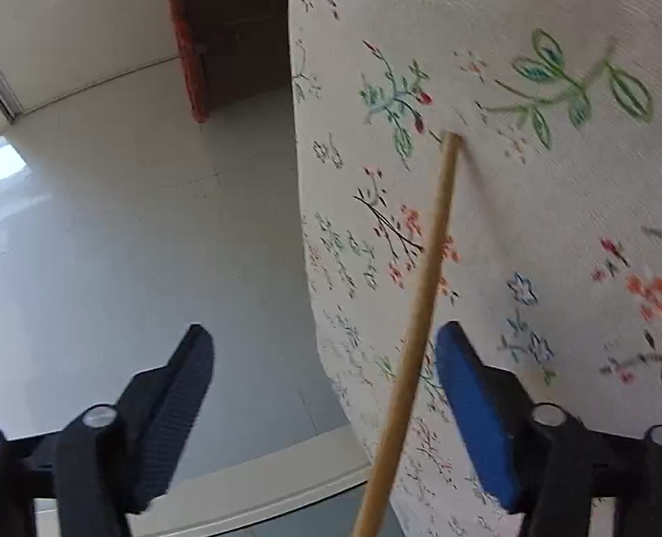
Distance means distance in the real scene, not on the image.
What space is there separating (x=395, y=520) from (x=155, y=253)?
568mm

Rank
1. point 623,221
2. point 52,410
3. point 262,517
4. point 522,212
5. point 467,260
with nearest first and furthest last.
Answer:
1. point 623,221
2. point 522,212
3. point 467,260
4. point 262,517
5. point 52,410

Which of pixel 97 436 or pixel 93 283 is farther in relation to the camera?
pixel 93 283

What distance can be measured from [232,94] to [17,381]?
641mm

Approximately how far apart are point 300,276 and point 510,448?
64.9 cm

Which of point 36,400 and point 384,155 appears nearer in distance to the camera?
point 384,155

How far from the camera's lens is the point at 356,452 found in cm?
50.5

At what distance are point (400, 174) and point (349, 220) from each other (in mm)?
54

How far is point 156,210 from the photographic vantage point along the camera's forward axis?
0.72 m

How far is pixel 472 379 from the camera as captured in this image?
88 millimetres

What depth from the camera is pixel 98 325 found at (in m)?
0.64

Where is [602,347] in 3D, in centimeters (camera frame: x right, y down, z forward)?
(5.3, 1.7, 7.0)

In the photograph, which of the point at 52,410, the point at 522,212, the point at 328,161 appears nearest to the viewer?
the point at 522,212

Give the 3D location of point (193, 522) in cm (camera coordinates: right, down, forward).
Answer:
(-17.2, 32.9, 45.3)

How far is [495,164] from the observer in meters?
0.08

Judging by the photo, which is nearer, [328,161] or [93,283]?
[328,161]

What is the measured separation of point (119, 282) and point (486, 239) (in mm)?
707

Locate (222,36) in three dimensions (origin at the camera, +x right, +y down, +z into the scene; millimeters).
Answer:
(-171, -360, 579)

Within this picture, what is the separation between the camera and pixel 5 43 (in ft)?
1.88

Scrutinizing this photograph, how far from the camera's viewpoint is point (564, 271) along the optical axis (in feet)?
0.24

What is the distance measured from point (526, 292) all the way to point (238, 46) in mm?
651

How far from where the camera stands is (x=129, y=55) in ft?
2.55

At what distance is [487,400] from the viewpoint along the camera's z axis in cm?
8.0
